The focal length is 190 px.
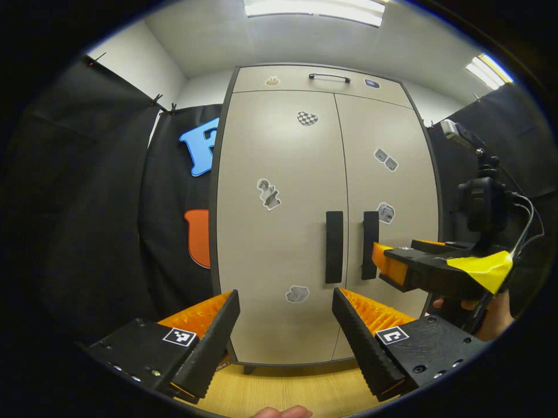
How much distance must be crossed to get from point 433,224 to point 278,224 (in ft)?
1.13

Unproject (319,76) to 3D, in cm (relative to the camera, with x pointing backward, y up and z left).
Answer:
(-36.1, 39.4, -9.8)

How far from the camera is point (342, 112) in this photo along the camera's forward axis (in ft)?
1.13

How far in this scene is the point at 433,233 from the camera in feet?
1.01

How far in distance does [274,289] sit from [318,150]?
1.017ft

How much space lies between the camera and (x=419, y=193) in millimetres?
321

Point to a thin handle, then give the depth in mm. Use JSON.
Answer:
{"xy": [329, 76], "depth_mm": 361}

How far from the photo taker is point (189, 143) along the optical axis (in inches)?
29.33

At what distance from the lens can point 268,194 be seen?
32.6 cm

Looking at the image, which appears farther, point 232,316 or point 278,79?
point 278,79

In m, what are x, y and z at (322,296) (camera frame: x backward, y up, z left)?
(-0.313, -0.192, -0.081)

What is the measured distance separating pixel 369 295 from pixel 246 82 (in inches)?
24.36

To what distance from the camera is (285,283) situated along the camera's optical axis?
12.41 inches

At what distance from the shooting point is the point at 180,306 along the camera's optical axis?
0.59m

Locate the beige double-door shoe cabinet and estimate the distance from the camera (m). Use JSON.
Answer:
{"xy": [291, 232], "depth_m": 0.323}

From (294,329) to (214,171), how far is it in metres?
0.39

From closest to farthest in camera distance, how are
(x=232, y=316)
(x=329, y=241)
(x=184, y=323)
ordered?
(x=184, y=323)
(x=232, y=316)
(x=329, y=241)

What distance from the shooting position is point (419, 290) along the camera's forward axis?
0.30 m

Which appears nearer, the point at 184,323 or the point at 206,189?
the point at 184,323
